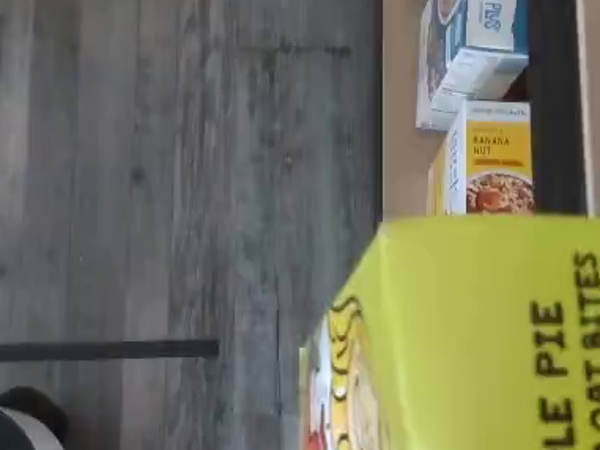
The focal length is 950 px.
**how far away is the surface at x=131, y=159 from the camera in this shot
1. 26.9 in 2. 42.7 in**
2. 42.7 in

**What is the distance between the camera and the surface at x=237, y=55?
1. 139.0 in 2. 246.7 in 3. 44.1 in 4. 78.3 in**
3. 44.1 in

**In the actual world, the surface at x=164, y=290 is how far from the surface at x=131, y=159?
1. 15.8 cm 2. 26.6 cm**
1. 15.8 cm

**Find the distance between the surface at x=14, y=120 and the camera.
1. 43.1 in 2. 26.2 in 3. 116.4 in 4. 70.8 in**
1. 43.1 in

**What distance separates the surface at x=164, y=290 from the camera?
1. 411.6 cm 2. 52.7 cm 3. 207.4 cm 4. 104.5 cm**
4. 104.5 cm

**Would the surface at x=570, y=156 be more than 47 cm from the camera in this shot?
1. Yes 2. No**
2. No

